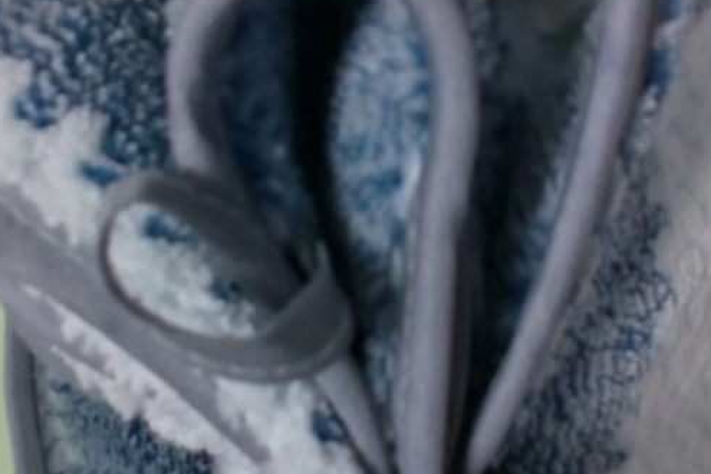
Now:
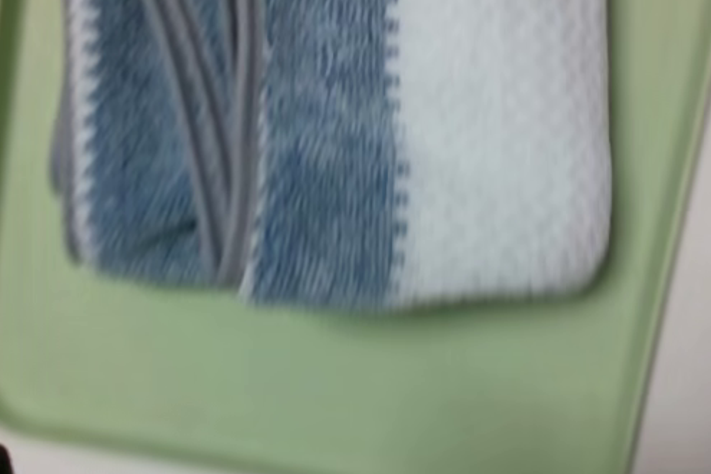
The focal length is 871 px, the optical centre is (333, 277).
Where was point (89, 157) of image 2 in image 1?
out of view
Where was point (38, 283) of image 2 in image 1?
out of view
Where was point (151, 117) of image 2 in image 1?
out of view
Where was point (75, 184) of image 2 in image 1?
out of view
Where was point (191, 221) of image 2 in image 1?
out of view
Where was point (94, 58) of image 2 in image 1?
out of view
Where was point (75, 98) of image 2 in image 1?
out of view
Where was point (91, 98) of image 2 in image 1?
out of view
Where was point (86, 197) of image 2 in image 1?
out of view
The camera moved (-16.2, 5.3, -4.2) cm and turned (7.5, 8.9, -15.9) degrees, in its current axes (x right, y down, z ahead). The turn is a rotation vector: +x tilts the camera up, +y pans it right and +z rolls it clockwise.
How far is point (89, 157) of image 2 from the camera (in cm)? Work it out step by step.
Match in image 1: out of view, so can't triangulate
Depth by eye ≈ 29.1 cm
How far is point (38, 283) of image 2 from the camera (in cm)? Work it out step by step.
Match in image 1: out of view, so can't triangulate
Depth by eye ≈ 34.7 cm
